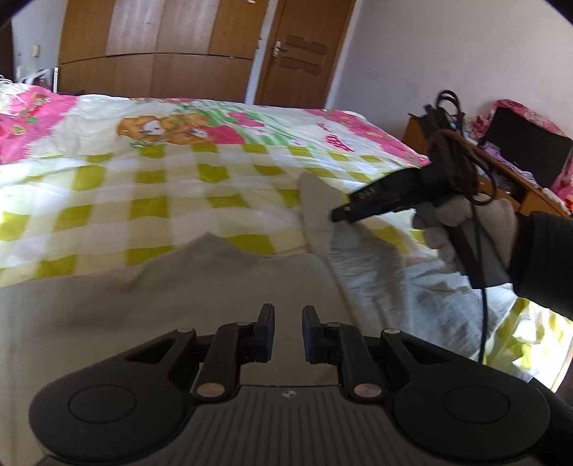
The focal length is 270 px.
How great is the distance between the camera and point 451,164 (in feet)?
0.64

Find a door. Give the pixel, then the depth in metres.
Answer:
(304, 50), 2.334 metres

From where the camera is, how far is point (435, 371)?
6.2 centimetres

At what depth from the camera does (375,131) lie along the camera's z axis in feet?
3.80

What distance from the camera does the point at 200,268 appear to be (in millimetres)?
246

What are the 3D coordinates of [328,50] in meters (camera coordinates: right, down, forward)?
(0.457, -2.277, 2.410)

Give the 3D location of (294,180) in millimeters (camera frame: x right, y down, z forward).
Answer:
(10, -120, 456)

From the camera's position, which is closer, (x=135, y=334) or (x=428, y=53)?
(x=135, y=334)

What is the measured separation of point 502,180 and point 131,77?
260.9 cm

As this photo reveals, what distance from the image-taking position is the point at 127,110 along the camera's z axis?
0.70 metres

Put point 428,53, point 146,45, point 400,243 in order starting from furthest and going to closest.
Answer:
point 428,53, point 146,45, point 400,243

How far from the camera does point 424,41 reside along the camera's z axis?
5.334 ft

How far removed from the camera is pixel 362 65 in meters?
2.36

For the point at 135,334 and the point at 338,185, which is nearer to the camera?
the point at 135,334

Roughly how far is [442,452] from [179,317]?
20.7 centimetres

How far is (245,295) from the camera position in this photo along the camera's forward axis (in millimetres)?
238

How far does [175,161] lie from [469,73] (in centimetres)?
222.9

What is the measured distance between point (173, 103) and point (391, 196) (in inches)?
37.43

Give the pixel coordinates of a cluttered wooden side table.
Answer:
(519, 179)

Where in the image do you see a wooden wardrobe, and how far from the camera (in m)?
(153, 43), 1.364 m
